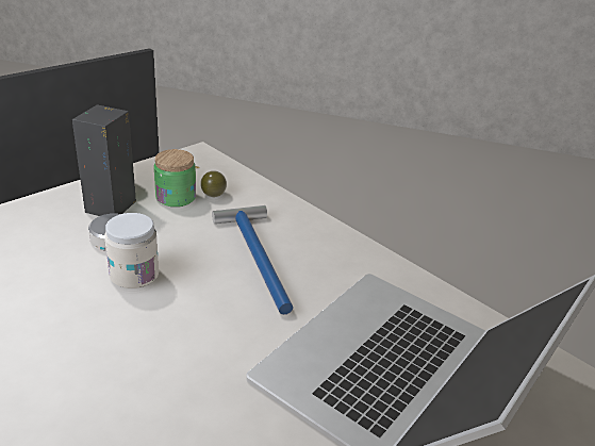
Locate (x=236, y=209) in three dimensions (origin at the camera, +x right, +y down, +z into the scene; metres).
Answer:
(-0.123, -0.028, 1.214)

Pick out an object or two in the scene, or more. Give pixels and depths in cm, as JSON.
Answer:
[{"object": "laptop", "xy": [411, 369], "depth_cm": 89.4}, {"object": "jar", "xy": [175, 178], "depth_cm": 120.9}, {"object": "hammer", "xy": [257, 250], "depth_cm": 110.1}, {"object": "ball", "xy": [213, 183], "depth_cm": 126.2}]

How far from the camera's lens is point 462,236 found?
112.29 inches

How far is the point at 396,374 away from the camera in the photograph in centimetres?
88.4

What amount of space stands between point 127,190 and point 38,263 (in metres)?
0.24

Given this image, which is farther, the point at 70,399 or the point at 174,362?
the point at 174,362

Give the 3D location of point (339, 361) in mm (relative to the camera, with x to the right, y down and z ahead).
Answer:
(62, 207, 897)

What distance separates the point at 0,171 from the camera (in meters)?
1.42

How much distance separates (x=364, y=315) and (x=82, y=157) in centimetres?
60.9

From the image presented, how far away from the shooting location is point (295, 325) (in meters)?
0.97

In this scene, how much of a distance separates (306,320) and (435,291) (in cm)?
25.5

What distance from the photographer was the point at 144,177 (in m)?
1.35

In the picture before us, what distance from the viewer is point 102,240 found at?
1.09 m

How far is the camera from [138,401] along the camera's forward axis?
32.08 inches

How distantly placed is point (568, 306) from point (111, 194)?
820 mm

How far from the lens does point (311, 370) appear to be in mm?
876

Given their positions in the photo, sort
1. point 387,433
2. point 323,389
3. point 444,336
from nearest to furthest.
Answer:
1. point 387,433
2. point 323,389
3. point 444,336

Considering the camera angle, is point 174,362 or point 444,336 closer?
point 174,362
